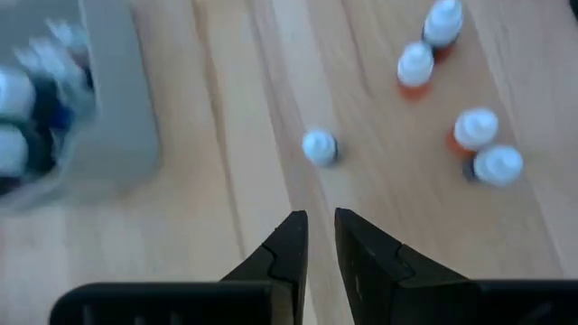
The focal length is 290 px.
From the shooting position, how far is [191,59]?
0.779 feet

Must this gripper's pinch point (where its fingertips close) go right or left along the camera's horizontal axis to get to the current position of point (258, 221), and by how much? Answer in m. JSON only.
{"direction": "left", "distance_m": 0.033}

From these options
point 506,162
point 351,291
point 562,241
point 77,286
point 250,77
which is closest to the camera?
point 351,291

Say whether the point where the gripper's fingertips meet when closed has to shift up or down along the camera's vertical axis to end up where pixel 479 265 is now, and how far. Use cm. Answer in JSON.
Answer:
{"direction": "down", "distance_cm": 3.5}

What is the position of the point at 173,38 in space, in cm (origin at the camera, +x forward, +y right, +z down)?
(24.6, -9.9, -10.8)

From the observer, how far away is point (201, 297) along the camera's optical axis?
3.6 cm

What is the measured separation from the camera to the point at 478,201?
0.159 m

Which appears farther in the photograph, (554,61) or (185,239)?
(185,239)

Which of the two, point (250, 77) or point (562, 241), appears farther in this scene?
point (250, 77)

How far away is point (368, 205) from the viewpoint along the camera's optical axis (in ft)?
0.590

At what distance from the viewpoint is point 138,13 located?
0.263 metres

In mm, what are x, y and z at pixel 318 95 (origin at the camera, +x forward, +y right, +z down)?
(196, 18, -47)

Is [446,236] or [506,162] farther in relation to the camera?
[446,236]

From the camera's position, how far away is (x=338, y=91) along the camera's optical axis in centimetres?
19.2

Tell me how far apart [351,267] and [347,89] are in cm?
13.2

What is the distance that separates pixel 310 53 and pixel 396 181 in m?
0.103

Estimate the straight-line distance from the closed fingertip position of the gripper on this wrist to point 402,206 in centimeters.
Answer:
8.4

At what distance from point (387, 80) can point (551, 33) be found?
8.4 centimetres

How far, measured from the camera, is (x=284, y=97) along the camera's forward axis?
0.673ft

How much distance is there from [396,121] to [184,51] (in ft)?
0.583

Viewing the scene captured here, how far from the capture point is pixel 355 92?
0.615ft

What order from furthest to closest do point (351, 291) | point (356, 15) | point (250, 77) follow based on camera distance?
point (250, 77)
point (356, 15)
point (351, 291)

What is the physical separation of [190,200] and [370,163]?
139 mm

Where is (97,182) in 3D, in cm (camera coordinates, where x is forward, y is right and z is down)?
(20.8, -13.9, 1.2)

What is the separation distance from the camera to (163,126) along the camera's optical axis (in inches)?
9.57

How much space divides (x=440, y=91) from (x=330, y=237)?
110 millimetres

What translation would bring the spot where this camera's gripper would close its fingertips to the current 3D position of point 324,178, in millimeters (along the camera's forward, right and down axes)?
(81, 12, -11)
